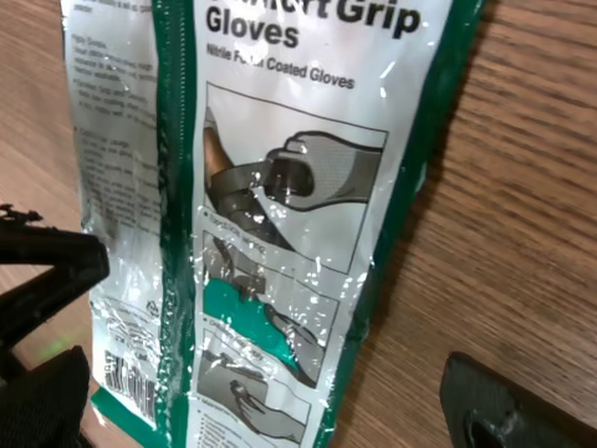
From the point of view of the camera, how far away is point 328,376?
125mm

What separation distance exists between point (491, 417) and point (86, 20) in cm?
15.4

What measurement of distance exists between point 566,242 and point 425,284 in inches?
1.28

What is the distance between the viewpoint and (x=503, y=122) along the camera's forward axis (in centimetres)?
8.6

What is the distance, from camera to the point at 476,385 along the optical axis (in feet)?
0.272

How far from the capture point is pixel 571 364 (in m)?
0.096

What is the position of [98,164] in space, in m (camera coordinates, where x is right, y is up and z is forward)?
(-0.078, 0.023, 0.151)

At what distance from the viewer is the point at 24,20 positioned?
0.165m

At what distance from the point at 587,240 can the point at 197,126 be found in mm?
95

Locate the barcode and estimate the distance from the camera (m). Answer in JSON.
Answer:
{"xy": [126, 372], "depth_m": 0.196}

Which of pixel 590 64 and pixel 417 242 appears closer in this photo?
pixel 590 64

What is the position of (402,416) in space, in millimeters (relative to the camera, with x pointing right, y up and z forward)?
(32, -60, 129)

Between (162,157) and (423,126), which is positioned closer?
(423,126)

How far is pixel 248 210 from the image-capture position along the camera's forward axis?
4.40 inches

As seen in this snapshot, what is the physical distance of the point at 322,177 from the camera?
9.6 cm

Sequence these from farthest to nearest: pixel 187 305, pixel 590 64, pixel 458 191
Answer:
pixel 187 305
pixel 458 191
pixel 590 64

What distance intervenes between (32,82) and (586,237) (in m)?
0.218

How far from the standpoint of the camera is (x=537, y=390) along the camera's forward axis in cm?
10.2
